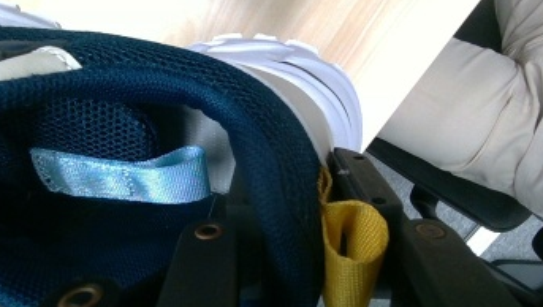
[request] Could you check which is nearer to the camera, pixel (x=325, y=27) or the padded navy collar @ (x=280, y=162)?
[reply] the padded navy collar @ (x=280, y=162)
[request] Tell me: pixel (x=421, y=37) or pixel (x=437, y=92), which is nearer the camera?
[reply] pixel (x=421, y=37)
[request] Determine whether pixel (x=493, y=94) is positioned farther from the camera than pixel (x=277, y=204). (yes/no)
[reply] yes
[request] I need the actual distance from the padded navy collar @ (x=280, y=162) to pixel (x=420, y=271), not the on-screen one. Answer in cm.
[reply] ~3.6 cm
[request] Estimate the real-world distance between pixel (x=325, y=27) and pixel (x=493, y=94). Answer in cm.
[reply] ~28.2 cm
